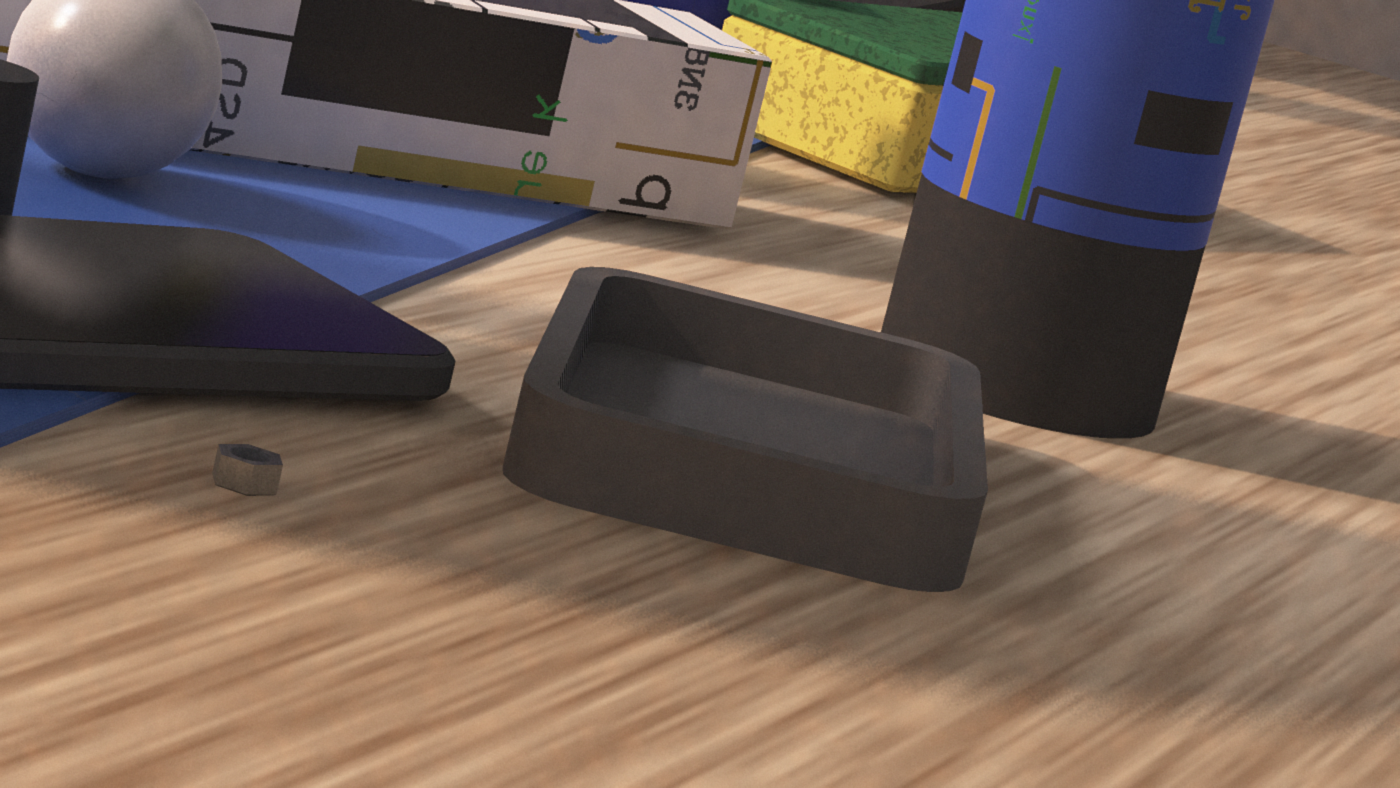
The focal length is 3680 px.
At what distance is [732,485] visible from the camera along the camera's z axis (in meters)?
0.597

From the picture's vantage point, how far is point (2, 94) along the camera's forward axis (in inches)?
26.21

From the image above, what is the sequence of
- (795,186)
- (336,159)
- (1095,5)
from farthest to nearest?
(795,186)
(336,159)
(1095,5)

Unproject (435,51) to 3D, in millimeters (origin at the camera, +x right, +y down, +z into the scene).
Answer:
(-58, -75, 801)

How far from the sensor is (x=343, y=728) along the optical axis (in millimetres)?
474

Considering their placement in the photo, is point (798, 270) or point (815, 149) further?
point (815, 149)

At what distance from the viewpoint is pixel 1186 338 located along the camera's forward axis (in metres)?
0.863

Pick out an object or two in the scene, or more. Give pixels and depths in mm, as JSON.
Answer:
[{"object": "tray", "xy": [762, 402], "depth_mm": 687}]

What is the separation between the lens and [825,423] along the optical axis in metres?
0.683

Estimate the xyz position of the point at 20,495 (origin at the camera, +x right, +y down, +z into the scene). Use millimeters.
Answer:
(-99, 15, 536)

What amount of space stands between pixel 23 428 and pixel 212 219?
17.1 centimetres

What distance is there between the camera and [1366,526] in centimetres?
72.1

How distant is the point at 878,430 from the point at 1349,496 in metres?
0.113

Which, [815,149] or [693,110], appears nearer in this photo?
[693,110]

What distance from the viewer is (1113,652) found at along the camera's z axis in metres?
0.593

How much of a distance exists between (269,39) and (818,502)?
0.780ft

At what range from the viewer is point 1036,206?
2.381 ft

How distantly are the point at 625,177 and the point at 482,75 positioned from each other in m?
0.043
